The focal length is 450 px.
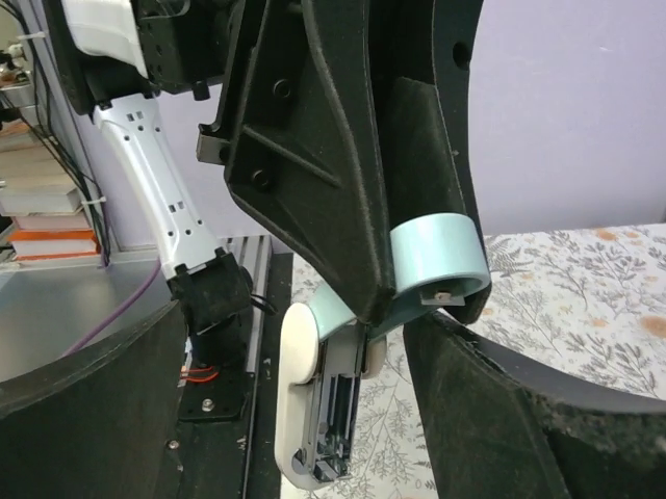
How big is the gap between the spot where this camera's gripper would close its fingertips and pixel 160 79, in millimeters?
202

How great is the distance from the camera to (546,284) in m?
0.67

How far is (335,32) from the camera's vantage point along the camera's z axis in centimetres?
11.8

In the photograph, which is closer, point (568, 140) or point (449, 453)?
point (449, 453)

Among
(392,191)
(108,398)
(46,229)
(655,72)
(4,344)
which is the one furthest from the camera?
(46,229)

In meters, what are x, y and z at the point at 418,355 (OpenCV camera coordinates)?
(0.025, 0.031, 0.133)

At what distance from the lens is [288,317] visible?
14.9cm

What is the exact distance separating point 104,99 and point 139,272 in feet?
1.24

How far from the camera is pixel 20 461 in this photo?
0.189 feet

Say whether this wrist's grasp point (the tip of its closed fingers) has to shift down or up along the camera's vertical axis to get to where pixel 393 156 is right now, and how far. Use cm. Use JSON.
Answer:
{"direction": "up", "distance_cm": 4.9}

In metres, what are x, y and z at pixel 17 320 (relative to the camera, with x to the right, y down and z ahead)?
(-0.490, 0.111, 0.654)

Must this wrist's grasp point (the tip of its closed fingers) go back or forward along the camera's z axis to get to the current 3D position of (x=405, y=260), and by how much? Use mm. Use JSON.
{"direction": "back", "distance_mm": 45}

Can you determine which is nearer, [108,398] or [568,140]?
[108,398]

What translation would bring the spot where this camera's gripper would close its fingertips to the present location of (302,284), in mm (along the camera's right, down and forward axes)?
(-35, 34, 548)

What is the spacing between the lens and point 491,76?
704mm

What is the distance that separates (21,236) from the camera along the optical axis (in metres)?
0.80

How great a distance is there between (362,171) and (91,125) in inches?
28.51

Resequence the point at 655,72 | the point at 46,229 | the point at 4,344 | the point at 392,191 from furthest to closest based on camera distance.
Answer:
the point at 46,229, the point at 655,72, the point at 4,344, the point at 392,191

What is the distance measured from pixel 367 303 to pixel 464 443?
36mm

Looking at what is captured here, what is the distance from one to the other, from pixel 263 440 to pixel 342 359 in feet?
1.22

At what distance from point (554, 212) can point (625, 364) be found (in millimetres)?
370

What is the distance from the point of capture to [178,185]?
1.563ft

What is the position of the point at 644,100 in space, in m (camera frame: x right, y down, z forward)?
(0.484, -0.233, 0.741)

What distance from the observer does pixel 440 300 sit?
110mm

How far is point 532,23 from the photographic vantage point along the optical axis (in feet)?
2.19

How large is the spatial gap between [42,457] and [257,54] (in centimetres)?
11.9

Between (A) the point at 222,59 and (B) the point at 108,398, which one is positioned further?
(A) the point at 222,59
